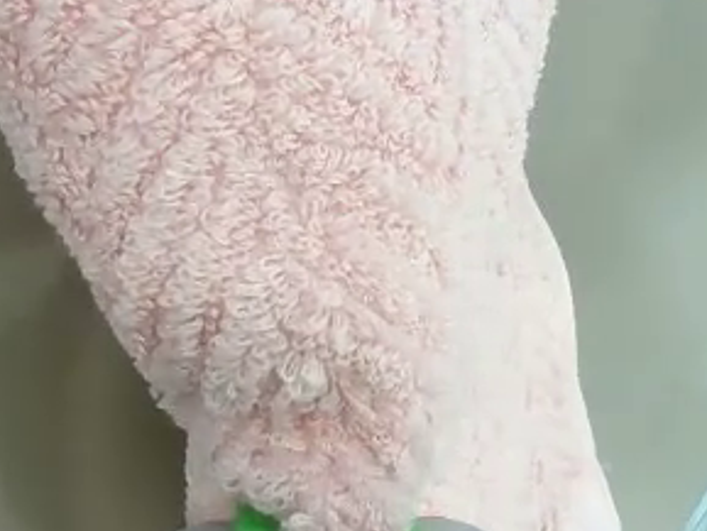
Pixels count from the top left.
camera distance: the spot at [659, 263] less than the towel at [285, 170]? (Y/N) N
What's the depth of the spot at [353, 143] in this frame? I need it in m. 0.122 meters
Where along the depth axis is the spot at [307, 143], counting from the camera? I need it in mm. 119 millimeters
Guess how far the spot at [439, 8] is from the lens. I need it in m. 0.127 meters
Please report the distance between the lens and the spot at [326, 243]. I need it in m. 0.121 meters
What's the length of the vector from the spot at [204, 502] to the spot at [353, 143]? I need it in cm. 5.7 centimeters
